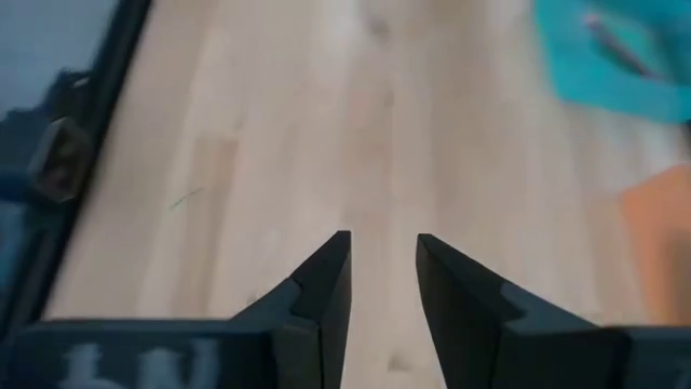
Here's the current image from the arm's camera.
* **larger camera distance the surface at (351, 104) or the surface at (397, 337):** the surface at (351, 104)
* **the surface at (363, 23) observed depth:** 38.9 cm
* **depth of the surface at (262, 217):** 28.5 cm
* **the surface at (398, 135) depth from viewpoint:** 35.3 cm
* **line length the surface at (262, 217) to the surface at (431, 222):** 15.5 cm
